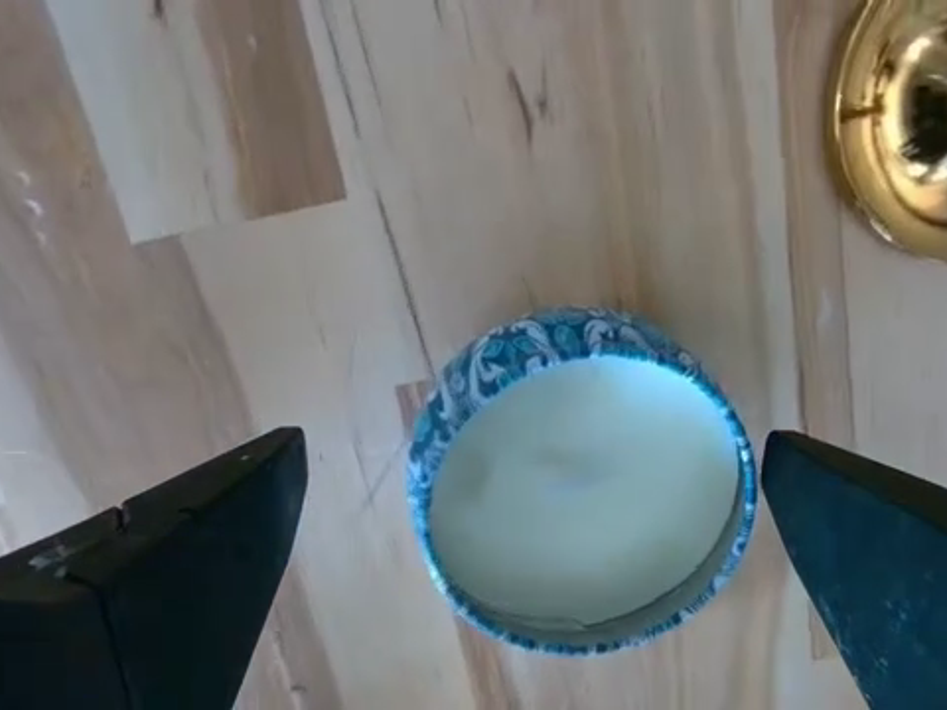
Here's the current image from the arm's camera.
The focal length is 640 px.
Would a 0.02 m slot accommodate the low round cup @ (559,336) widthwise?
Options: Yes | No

No

